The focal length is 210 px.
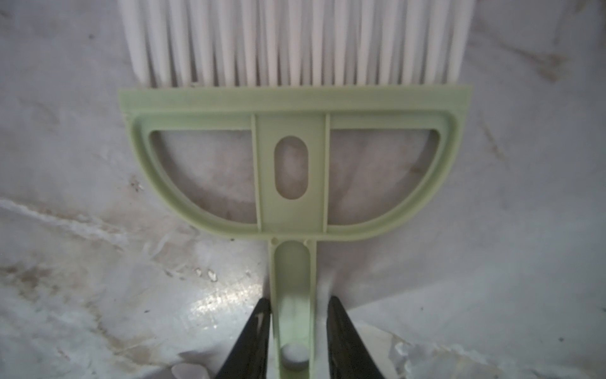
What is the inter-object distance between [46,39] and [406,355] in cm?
18.5

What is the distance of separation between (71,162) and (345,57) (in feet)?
0.36

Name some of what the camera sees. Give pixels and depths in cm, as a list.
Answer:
- pale green brush [288,164]: 7.9 cm

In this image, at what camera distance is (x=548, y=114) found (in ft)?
0.23

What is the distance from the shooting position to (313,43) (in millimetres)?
68

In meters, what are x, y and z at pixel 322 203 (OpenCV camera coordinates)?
(0.009, 0.005, 0.080)

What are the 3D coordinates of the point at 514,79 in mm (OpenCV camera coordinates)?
(70, -33, 68)

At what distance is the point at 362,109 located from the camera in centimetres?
6.8

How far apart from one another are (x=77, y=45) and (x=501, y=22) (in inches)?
5.36

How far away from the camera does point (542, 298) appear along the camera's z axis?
0.09 meters

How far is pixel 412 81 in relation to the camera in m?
0.07

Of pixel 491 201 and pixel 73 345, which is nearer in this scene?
pixel 491 201

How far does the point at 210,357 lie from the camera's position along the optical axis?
0.11 m

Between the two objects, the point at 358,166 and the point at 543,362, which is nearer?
the point at 358,166

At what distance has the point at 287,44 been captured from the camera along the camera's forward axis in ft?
0.23

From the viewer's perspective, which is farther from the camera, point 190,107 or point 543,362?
point 543,362

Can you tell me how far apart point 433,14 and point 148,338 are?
0.565 ft

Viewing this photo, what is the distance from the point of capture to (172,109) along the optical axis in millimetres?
70
